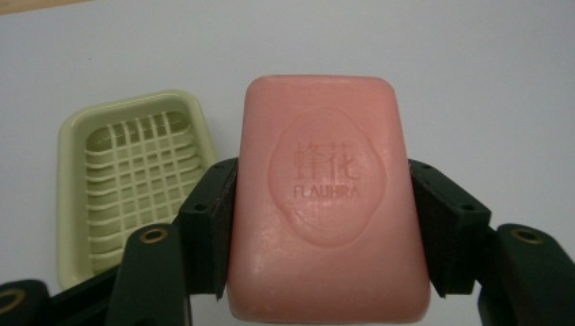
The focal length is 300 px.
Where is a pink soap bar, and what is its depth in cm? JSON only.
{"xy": [328, 260], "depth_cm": 6.6}
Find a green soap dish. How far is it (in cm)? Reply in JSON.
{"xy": [136, 152], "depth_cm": 19.0}
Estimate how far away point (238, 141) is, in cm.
21.9
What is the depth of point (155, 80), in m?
0.245
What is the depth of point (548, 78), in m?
0.281
